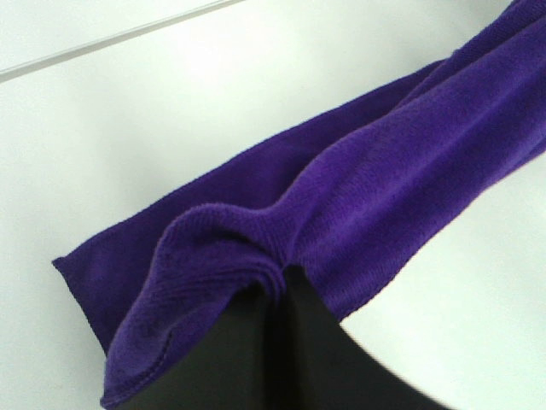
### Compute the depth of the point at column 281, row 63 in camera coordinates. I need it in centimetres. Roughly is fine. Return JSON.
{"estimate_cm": 31}

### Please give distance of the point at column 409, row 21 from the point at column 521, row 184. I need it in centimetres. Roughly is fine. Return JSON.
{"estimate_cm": 15}

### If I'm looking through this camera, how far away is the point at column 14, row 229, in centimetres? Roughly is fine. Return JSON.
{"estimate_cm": 24}

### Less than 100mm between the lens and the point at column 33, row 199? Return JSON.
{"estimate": false}

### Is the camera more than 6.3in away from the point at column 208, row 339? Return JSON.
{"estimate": false}

